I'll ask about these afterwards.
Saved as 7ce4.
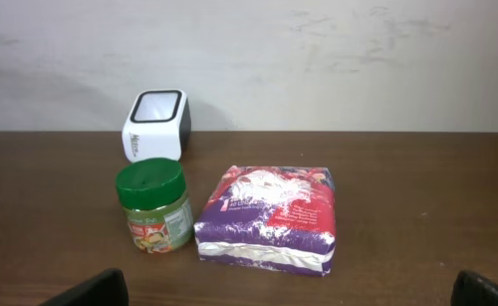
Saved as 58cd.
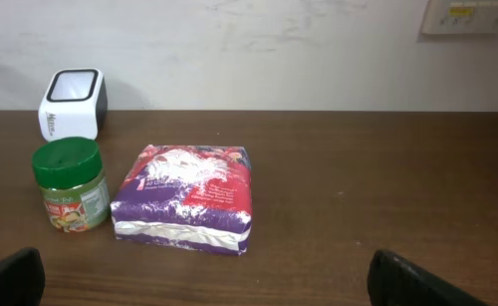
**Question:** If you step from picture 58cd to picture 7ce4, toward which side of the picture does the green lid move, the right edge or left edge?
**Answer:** Right edge

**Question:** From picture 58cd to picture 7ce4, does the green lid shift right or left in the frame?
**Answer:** Right

